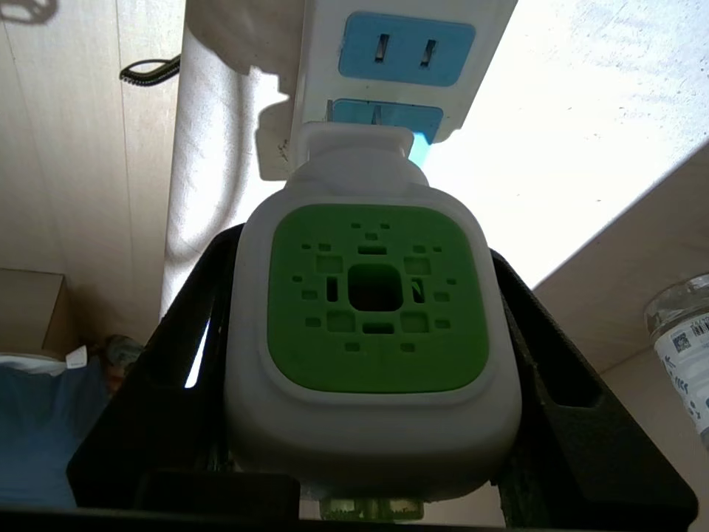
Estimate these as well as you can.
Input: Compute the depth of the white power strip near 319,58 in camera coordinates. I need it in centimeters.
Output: 12.6
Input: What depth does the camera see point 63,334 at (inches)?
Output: 59.3
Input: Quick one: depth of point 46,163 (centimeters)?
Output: 111.5
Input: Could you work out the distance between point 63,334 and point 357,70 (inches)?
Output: 67.2
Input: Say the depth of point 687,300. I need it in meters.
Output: 0.296
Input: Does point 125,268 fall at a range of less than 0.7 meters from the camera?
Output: no
